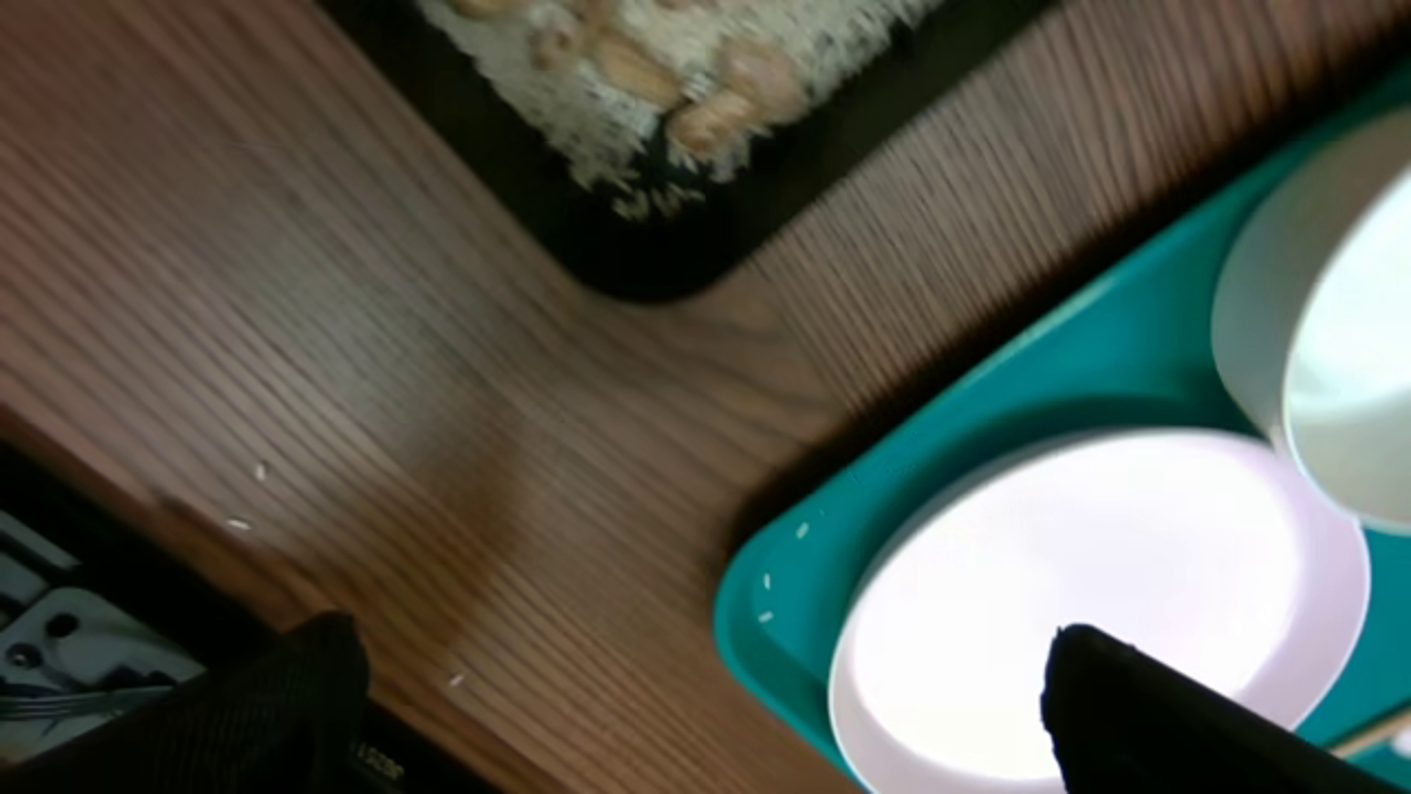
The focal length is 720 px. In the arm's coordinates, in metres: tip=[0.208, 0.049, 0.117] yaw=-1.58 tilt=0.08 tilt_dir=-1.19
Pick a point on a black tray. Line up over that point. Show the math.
Black tray: at (653, 261)
Where the gripper would land: (674, 338)
Gap right in the picture ≈ -0.005 m
Gap up in the picture ≈ 0.025 m
Picture right, in the arm's axes = (cos(yaw), sin(yaw)) = (cos(-1.58), sin(-1.58)) = (-0.009, -1.000)
Picture up, in the arm's axes = (-sin(yaw), cos(yaw)) = (1.000, -0.009)
Move = gap right × picture right + gap up × picture up = -0.005 × (-0.009, -1.000) + 0.025 × (1.000, -0.009) = (0.025, 0.005) m
Target = tip + move = (0.208, 0.049) + (0.025, 0.005) = (0.233, 0.054) m
Length of the move = √(0.025² + 0.005²) = 0.025 m
Lined up before moving (within 0.02 m)? 0.025 ≥ 0.02, so no
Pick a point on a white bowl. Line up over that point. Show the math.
White bowl: at (1158, 537)
Where the gripper would land: (674, 338)
Gap right in the picture ≈ 0.170 m
Gap up in the picture ≈ -0.076 m
Picture right, in the arm's axes = (cos(yaw), sin(yaw)) = (cos(-1.58), sin(-1.58)) = (-0.009, -1.000)
Picture up, in the arm's axes = (-sin(yaw), cos(yaw)) = (1.000, -0.009)
Move = gap right × picture right + gap up × picture up = 0.170 × (-0.009, -1.000) + (-0.076) × (1.000, -0.009) = (-0.078, -0.169) m
Target = tip + move = (0.208, 0.049) + (-0.078, -0.169) = (0.130, -0.120) m
Length of the move = √((-0.078)² + (-0.169)²) = 0.186 m
Lined up before moving (within 0.02 m)? 0.186 ≥ 0.02, so no
